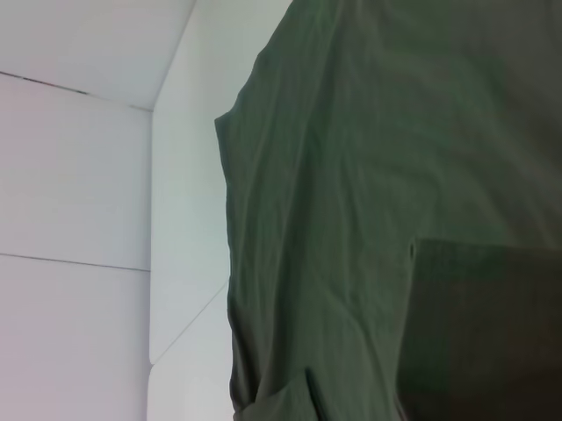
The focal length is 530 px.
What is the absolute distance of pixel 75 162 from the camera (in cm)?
107.0

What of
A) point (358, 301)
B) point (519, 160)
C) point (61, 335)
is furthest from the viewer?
point (61, 335)

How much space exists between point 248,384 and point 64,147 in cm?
75.9

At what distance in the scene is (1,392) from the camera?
82.7cm

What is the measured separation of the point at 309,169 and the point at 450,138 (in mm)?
177

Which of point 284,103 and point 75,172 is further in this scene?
point 75,172

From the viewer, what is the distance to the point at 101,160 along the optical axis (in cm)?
109.8

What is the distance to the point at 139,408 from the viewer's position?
2.977 feet

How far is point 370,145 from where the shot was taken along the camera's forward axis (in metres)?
0.406

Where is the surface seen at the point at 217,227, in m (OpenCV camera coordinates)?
(-0.091, 0.021, 0.705)

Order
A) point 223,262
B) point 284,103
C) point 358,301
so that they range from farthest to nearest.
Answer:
point 223,262
point 284,103
point 358,301

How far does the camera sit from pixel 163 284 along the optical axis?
90.9 centimetres

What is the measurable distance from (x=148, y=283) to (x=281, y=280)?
0.603m

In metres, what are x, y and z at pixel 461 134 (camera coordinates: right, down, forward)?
(0.105, -0.046, 0.320)

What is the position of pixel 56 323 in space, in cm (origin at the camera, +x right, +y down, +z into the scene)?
(-39.1, 19.0, 91.5)

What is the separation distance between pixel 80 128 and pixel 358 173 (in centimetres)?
85.8

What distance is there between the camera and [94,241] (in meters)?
1.016

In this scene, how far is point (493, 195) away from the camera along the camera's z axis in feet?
0.951

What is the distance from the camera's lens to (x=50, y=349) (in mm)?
890

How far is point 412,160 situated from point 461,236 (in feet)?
0.235

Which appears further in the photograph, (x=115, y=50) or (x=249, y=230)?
(x=115, y=50)

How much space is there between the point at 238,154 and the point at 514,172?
0.430 meters
